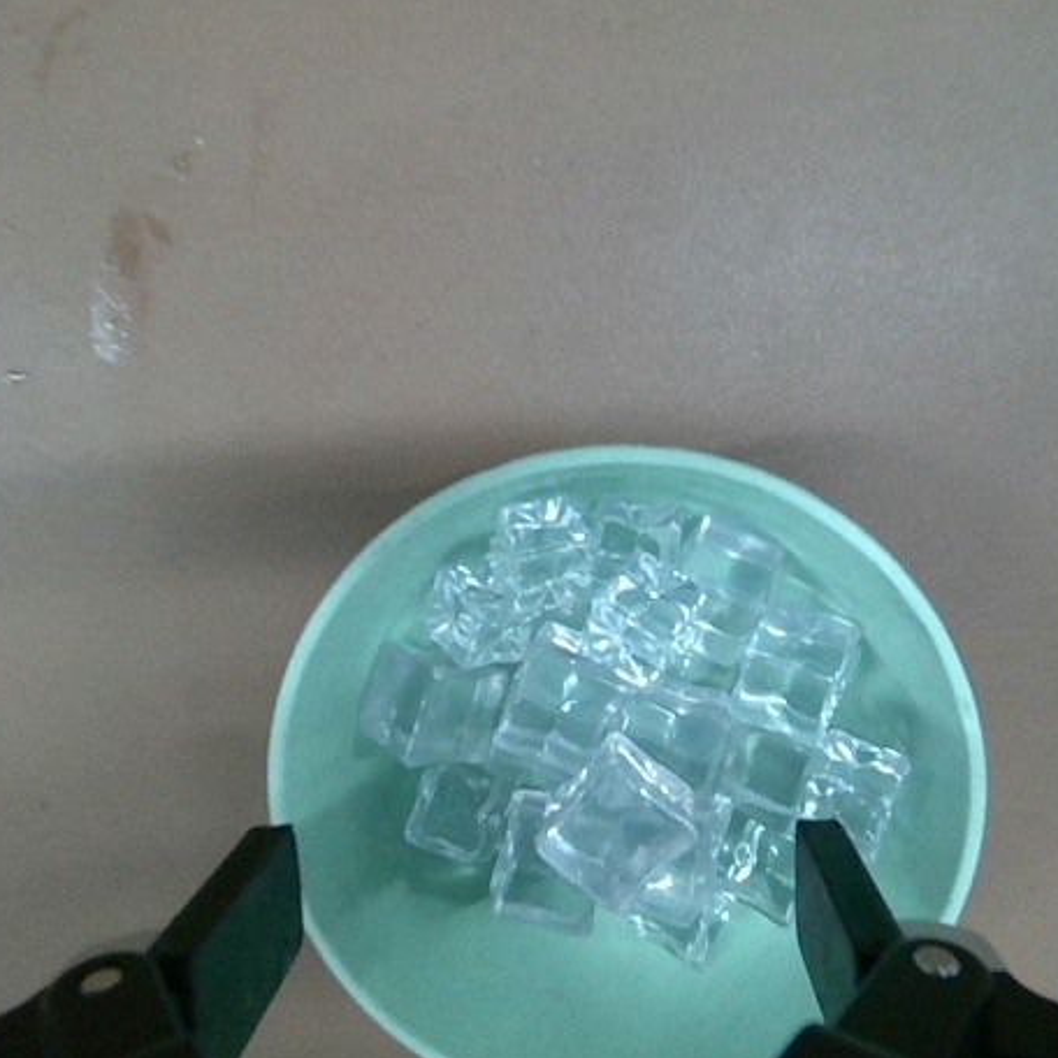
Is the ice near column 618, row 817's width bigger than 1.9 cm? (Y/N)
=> Y.
